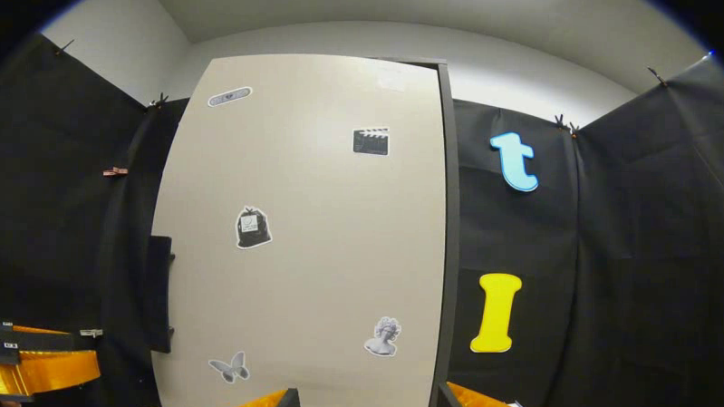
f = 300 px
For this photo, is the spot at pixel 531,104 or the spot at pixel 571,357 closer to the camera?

The spot at pixel 571,357.

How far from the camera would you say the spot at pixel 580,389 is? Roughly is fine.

54 centimetres.

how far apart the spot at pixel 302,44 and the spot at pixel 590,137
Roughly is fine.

137 centimetres.

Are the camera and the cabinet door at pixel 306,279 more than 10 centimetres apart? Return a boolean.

True

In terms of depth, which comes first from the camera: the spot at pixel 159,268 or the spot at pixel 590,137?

The spot at pixel 159,268.

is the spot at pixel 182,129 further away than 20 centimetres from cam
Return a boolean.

True

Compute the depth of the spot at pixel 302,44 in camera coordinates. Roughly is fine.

124 centimetres.

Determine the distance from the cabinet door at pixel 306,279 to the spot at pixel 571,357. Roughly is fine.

97 centimetres.

